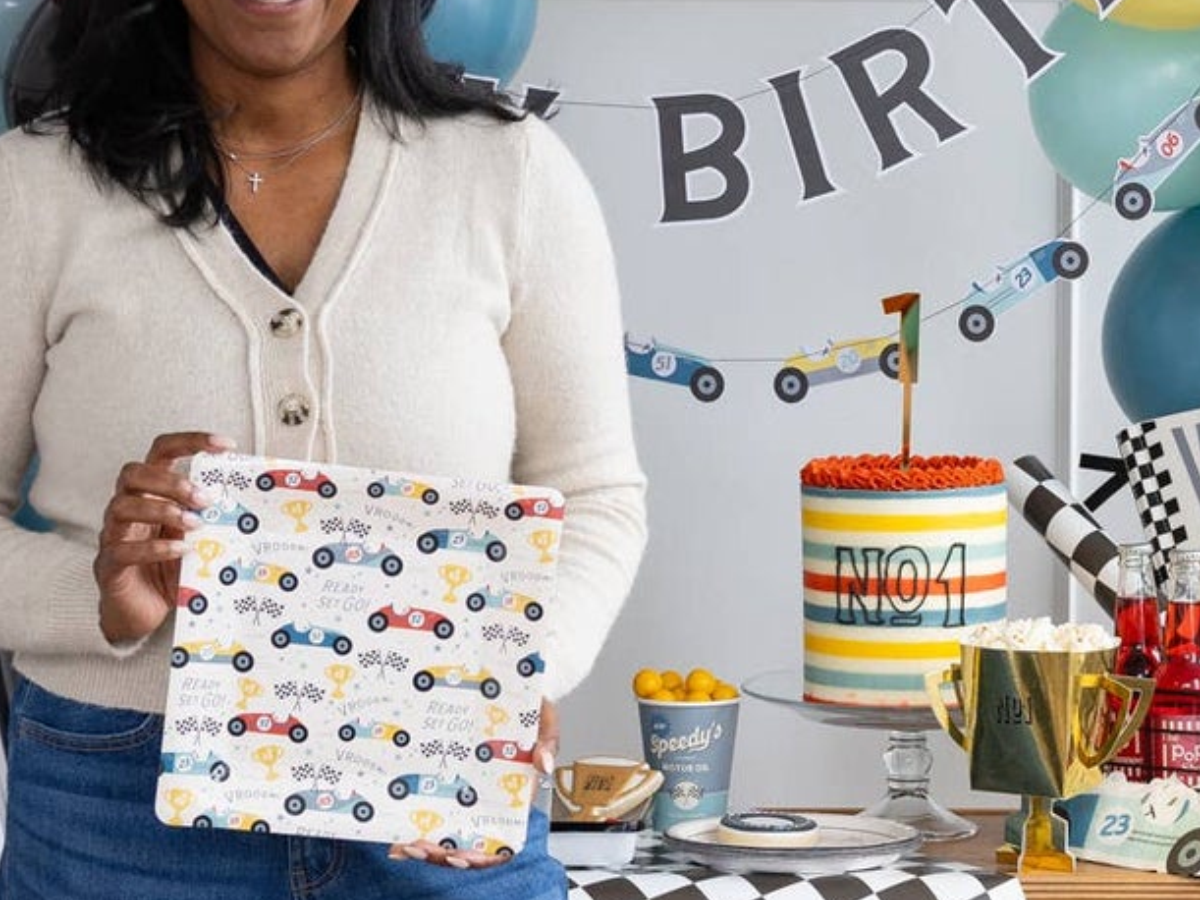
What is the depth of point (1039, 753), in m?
2.309
